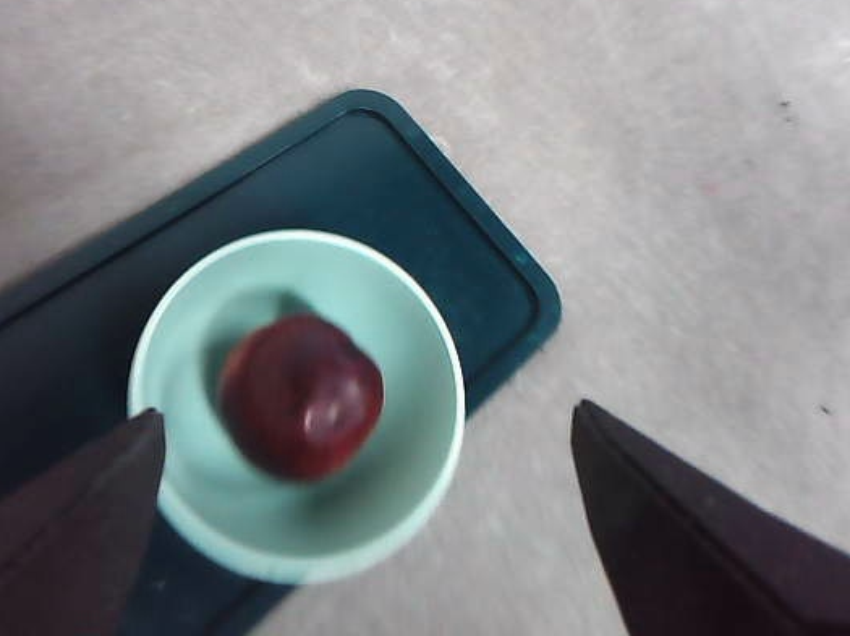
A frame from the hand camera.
- fingertip closer (the bowl at x=412, y=329 or the plum at x=303, y=398): The plum.
